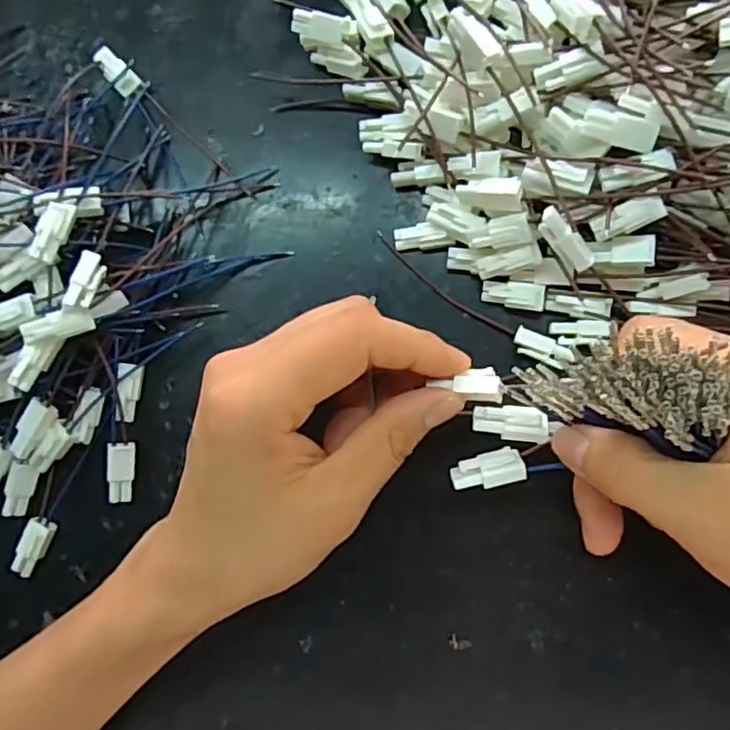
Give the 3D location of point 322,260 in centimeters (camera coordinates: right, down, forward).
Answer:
(-1.7, -4.5, 27.7)

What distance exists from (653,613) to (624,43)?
0.211 m

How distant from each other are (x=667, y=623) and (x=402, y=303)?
0.538 ft

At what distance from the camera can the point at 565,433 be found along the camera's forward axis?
0.211 m

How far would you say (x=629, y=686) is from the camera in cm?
24.9

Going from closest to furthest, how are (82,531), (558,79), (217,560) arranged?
1. (217,560)
2. (558,79)
3. (82,531)

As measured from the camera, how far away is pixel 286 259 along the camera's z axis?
28.1 centimetres

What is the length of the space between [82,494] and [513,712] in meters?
0.202

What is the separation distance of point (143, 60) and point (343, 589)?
0.247m

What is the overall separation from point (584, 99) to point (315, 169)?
112 mm

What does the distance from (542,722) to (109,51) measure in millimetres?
338

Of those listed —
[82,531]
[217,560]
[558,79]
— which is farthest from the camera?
[82,531]

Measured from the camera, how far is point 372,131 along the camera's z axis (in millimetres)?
266

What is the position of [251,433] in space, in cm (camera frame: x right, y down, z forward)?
(-3.2, 1.9, 18.7)

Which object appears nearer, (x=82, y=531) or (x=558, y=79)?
(x=558, y=79)

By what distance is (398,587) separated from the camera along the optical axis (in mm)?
266

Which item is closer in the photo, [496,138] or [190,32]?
[496,138]

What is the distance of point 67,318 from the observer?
25.3 centimetres

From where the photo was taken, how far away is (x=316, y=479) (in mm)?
203

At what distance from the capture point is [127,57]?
294 mm

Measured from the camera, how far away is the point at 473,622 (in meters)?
0.260

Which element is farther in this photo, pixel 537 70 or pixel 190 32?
pixel 190 32

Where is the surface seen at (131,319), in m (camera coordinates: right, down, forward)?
(-0.096, -0.020, 0.278)
